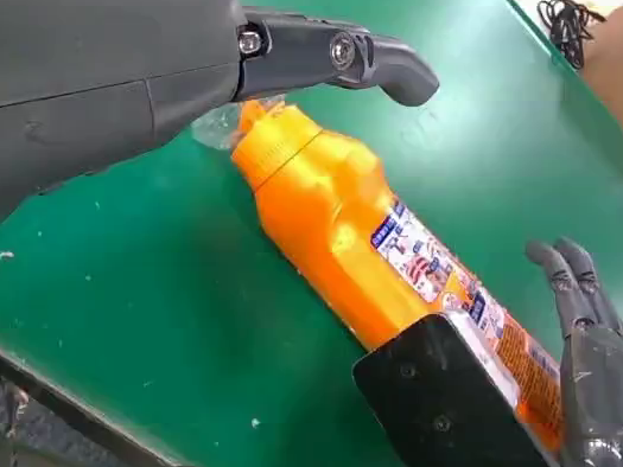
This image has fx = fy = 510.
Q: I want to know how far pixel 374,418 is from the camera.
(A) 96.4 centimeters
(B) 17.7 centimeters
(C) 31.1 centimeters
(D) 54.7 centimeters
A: (C)
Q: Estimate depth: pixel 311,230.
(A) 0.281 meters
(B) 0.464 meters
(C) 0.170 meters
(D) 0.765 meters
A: (A)
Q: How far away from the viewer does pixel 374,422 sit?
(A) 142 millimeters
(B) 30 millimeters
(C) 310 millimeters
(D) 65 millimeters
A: (C)
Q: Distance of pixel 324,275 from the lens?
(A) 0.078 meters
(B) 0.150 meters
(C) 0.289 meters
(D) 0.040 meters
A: (C)
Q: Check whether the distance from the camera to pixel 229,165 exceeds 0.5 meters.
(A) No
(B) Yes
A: (A)
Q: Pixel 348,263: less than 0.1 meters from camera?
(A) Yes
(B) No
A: (B)
